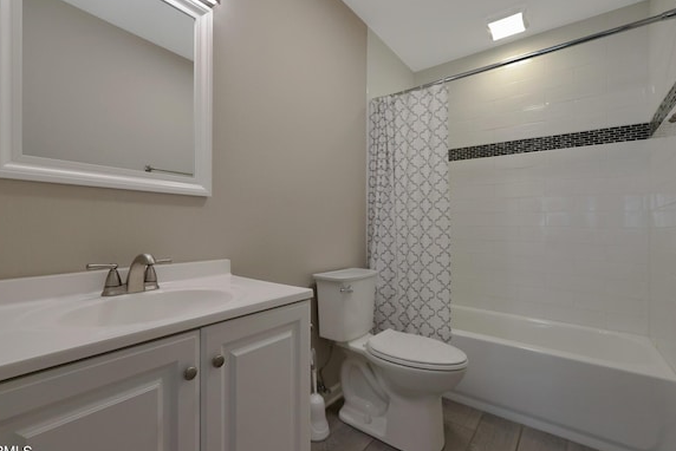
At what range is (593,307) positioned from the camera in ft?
6.90

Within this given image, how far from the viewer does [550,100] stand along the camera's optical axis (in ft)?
7.42

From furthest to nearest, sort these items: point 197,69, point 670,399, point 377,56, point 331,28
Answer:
1. point 377,56
2. point 331,28
3. point 670,399
4. point 197,69

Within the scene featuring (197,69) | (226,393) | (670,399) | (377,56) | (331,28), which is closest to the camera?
(226,393)

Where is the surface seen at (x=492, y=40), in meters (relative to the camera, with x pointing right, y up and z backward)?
(1.16, 1.40, -2.32)

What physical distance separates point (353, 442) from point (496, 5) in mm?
2698

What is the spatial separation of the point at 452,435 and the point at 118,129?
6.75 feet

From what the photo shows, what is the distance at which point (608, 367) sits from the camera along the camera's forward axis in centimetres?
152

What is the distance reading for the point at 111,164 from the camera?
98 cm

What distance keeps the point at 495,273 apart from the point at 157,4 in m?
2.65

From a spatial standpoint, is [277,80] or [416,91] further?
[416,91]

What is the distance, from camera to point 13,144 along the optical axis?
31.0 inches

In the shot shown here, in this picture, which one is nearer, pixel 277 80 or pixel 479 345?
pixel 277 80

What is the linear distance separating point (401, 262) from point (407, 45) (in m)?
1.72

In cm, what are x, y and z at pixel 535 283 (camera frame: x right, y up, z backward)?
(145, -43, -230)

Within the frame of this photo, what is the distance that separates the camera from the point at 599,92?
2.10 meters

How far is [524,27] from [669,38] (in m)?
0.76

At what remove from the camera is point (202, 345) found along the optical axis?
0.71m

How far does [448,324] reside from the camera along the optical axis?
1.82 metres

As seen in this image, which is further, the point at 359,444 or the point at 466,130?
the point at 466,130

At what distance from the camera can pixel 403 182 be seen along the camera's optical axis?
201 cm

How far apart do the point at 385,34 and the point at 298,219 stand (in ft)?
5.36

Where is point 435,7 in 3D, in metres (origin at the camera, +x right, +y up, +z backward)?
(0.62, 1.41, -1.97)
